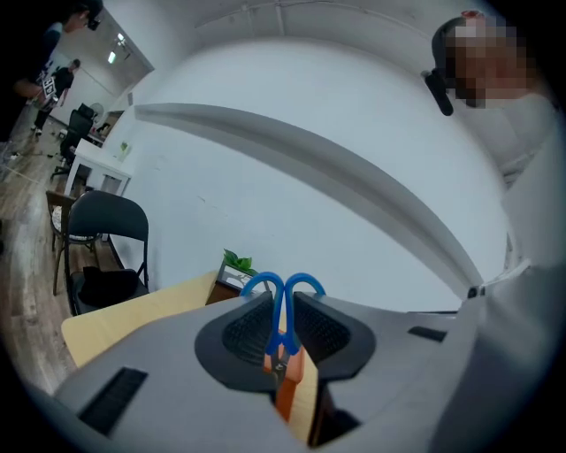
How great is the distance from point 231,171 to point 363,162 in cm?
66.9

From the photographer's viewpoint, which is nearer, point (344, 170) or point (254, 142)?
point (344, 170)

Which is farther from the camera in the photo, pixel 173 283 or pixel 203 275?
pixel 173 283

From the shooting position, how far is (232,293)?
378mm

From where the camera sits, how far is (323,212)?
62.1 cm

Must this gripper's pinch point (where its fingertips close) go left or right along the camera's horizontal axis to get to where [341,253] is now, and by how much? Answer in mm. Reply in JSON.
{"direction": "right", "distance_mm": 268}

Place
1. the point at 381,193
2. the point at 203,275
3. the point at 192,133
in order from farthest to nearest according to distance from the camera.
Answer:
the point at 192,133, the point at 381,193, the point at 203,275

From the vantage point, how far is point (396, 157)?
17.57 inches

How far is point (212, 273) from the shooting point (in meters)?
0.56

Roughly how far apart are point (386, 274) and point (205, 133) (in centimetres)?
143.2

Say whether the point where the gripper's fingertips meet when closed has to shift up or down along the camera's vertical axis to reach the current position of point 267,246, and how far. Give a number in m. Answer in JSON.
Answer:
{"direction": "down", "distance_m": 0.042}

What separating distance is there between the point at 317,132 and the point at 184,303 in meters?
0.80

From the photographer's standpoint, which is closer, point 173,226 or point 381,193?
point 381,193

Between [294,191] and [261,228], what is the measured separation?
0.24 metres

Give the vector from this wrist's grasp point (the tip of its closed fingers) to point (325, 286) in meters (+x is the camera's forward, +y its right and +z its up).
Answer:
(0.468, 0.192, -0.228)

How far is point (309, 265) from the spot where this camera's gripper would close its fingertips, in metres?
0.52

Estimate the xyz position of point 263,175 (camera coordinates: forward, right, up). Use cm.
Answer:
(67.4, -10.5, 26.8)

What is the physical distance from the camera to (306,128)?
50.4cm

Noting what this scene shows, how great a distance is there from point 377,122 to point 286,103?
1.510ft

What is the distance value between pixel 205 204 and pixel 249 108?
577mm

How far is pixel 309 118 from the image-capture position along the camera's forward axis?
0.51 meters

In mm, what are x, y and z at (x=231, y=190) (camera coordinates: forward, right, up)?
(679, -279, 193)

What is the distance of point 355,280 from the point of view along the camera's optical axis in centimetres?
56.9

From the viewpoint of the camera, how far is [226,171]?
2.296 feet

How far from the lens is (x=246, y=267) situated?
59.6 centimetres

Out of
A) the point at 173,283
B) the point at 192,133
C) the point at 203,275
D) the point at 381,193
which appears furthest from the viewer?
the point at 192,133

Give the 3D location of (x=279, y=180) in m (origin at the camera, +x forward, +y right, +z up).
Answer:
(0.661, -0.016, 0.233)
